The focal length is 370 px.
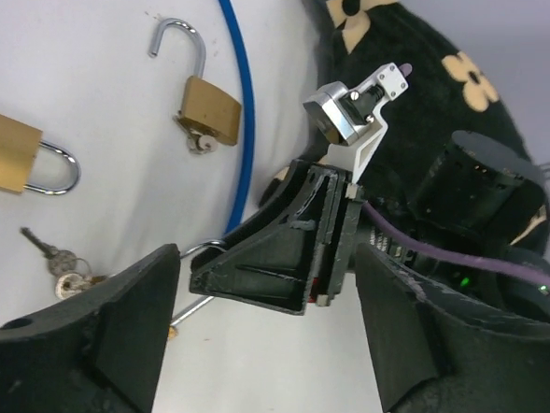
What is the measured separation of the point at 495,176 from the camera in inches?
8.50

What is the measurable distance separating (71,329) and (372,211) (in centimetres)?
21.1

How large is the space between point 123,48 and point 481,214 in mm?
322

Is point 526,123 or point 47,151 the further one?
point 526,123

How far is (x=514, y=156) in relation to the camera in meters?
0.230

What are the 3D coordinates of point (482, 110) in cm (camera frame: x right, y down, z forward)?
(26.3, -12.2, 45.9)

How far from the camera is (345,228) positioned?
0.237 meters

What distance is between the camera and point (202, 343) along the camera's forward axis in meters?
0.330

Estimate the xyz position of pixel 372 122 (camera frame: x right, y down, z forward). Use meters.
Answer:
(0.063, -0.054, 0.235)

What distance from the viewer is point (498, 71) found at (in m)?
0.674

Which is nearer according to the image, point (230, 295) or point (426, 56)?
point (230, 295)

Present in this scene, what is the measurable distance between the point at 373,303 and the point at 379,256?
1.6cm

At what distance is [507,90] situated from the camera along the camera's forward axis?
0.712 meters

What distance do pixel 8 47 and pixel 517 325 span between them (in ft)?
1.093

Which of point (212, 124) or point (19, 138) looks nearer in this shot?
point (19, 138)

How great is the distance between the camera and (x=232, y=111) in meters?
0.389

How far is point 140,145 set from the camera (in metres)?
0.321

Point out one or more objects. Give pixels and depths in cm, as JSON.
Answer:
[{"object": "keys", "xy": [56, 263], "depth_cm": 25.3}, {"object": "shut padlock", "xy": [5, 149], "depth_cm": 23.0}, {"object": "open-shackled padlock", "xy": [212, 109], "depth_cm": 36.7}]
